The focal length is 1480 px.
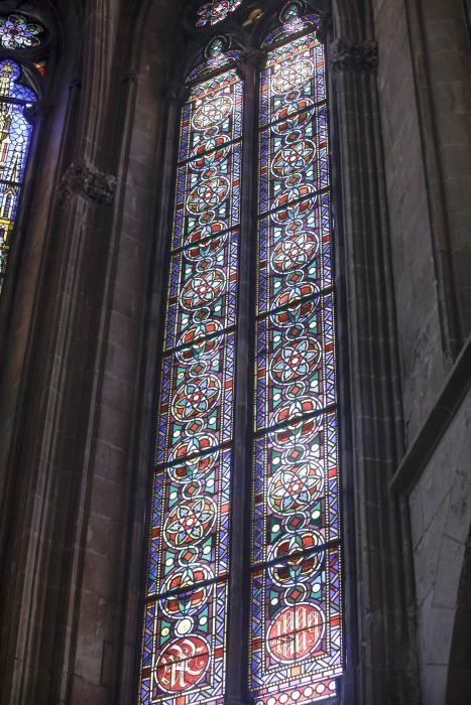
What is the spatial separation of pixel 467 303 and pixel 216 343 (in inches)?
133

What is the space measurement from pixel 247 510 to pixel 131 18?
21.4ft

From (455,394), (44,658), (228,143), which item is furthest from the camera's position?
(228,143)

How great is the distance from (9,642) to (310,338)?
11.6 feet

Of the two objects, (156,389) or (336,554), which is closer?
(336,554)

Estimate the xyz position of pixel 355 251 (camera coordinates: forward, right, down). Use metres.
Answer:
(11.87, 0.96, -0.81)

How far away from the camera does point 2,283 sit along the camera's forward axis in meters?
14.7

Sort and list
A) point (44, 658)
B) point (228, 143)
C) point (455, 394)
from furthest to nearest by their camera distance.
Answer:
1. point (228, 143)
2. point (44, 658)
3. point (455, 394)

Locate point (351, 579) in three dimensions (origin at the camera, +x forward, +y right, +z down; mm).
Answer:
(10711, 838, 1644)

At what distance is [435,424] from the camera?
9.66 meters

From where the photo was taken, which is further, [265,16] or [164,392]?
[265,16]

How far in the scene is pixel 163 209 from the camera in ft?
47.7

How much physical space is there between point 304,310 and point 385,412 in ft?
7.09

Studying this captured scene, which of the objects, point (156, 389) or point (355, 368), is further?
point (156, 389)

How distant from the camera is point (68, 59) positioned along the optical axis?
54.3 ft

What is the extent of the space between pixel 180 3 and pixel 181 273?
3956 millimetres

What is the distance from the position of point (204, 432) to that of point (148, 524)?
36.2 inches

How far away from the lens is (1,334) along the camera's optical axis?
14203 millimetres

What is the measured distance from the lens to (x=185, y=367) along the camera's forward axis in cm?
1310

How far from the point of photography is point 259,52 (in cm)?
1545

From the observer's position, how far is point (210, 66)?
1585 cm

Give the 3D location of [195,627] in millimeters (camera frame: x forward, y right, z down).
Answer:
(11383, -310, 2119)

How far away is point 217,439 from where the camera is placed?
488 inches
